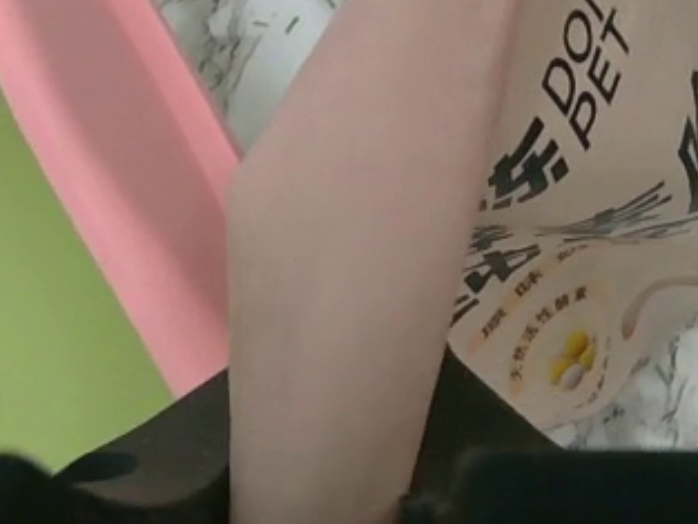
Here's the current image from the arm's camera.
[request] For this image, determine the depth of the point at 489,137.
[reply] 3.1 inches
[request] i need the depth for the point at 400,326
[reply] 3.0 inches
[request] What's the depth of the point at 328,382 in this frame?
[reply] 3.0 inches
